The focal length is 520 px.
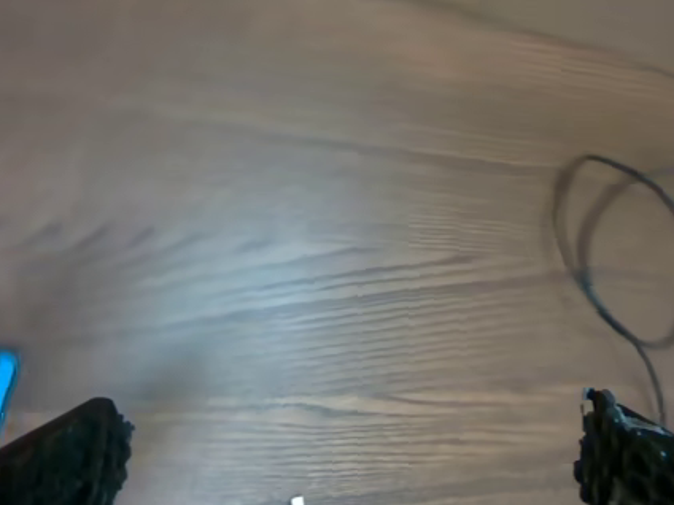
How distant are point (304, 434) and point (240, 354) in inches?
3.01

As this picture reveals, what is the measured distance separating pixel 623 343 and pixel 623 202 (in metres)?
0.155

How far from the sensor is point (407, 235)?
1.473 feet

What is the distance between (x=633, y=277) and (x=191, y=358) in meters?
0.455

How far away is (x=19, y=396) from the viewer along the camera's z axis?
1.085 ft

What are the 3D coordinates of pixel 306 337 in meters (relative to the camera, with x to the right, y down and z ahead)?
(-0.023, 0.065, 0.401)

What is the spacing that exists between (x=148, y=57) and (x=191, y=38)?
1.51 inches

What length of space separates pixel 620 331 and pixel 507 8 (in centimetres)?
35.0

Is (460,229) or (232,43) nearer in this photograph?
(232,43)

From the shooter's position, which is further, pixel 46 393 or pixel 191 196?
pixel 191 196

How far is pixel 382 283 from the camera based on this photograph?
43.2cm

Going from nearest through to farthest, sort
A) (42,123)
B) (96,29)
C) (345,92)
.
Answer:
1. (42,123)
2. (96,29)
3. (345,92)

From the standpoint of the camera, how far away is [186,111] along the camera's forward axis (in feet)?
1.311

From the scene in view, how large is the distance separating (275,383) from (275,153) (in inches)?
7.10

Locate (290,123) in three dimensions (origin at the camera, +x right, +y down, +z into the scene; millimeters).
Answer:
(-38, -107, 428)

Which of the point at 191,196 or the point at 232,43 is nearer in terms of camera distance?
the point at 191,196

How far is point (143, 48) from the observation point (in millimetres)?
396

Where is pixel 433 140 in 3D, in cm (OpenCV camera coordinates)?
(9.0, -10.5, 47.7)

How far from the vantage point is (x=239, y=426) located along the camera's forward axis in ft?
1.222

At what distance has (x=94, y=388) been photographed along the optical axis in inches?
13.60

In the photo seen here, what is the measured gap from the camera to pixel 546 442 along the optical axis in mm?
461

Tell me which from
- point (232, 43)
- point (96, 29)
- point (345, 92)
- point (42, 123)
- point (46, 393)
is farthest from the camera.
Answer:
point (345, 92)

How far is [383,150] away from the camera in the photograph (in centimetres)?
45.6
